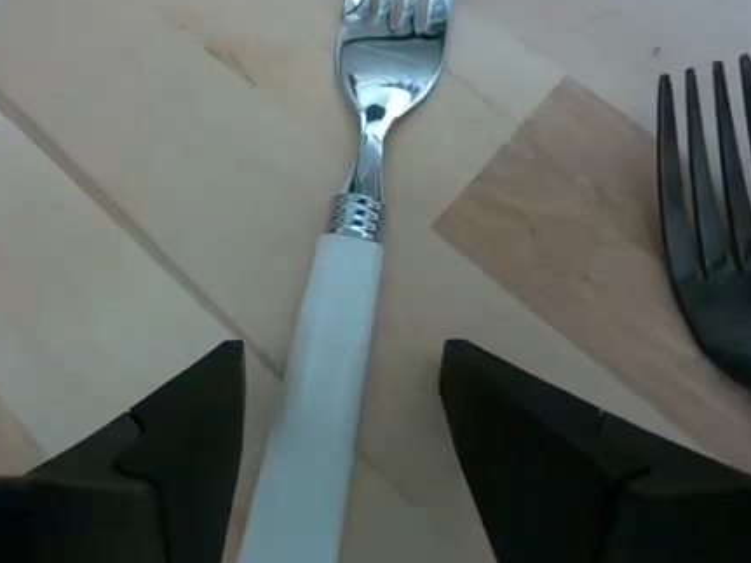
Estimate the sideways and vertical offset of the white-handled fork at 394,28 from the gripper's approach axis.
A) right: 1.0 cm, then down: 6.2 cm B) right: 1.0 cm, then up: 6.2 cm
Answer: B
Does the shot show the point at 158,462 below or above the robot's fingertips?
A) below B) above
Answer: A
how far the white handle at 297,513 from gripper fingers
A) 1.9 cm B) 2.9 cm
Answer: B
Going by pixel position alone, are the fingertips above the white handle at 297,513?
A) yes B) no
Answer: A
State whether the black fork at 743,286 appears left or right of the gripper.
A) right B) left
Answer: A
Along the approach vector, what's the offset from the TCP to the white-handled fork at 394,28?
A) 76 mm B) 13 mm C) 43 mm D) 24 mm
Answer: D
